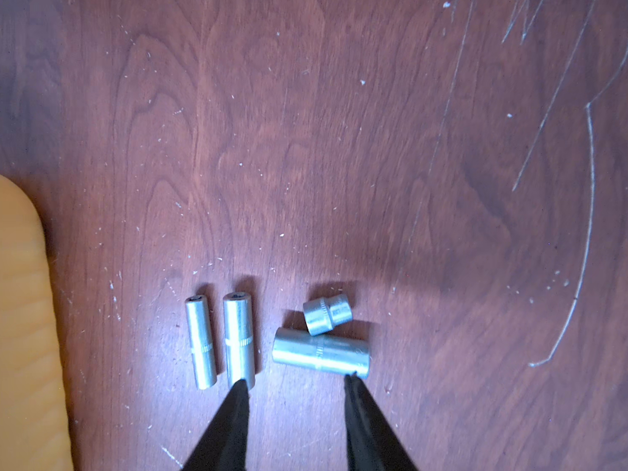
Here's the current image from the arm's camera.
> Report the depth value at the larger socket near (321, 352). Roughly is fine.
~14 cm
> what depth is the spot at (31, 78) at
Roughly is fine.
~16 cm
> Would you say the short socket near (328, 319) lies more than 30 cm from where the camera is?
No
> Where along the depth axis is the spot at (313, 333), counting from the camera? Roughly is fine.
~14 cm
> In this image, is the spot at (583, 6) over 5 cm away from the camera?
Yes
